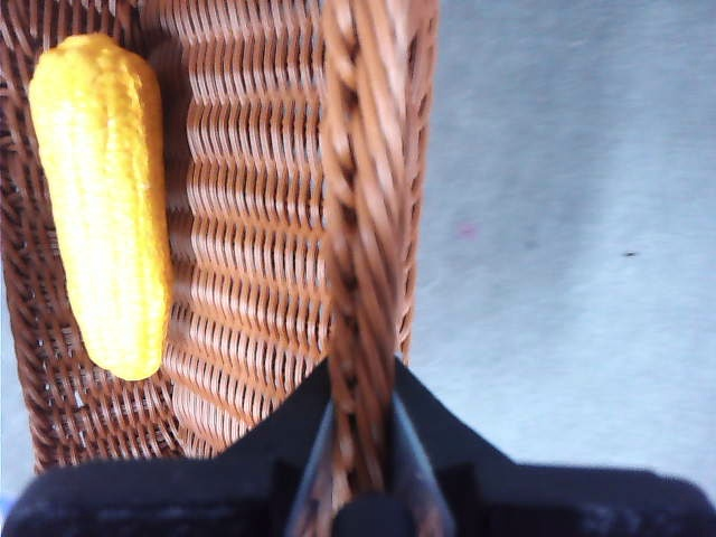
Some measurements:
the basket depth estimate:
178 mm
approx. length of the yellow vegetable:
142 mm
